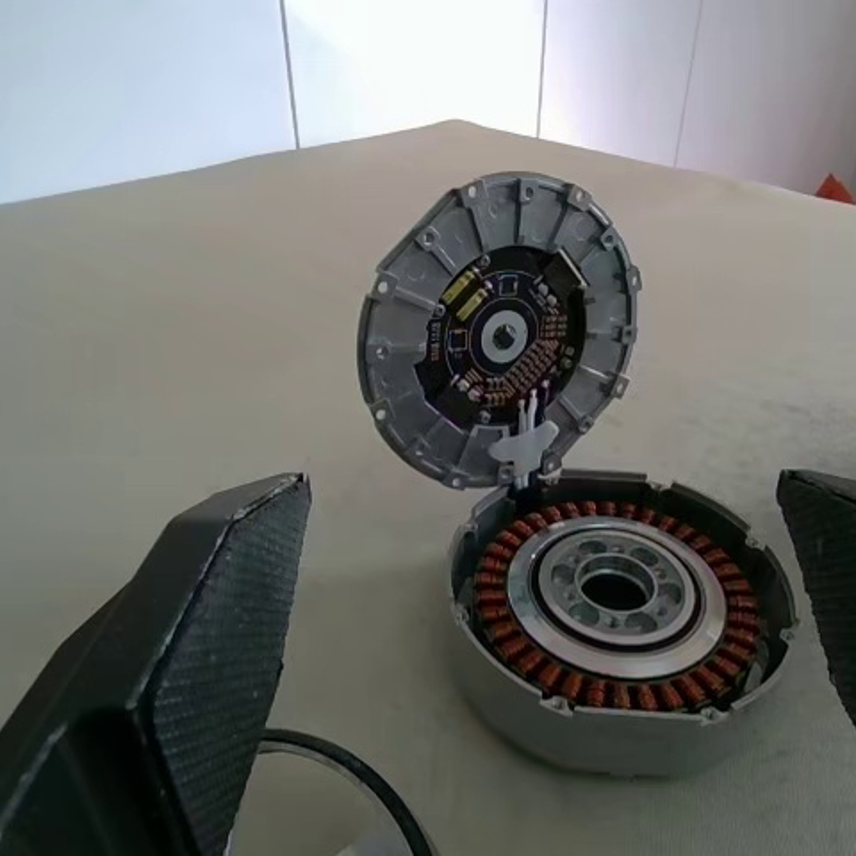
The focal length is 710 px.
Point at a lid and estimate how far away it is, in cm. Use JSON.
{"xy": [500, 311], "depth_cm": 18.3}
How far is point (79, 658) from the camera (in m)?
0.06
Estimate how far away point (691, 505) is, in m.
0.21
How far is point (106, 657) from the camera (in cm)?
6.0
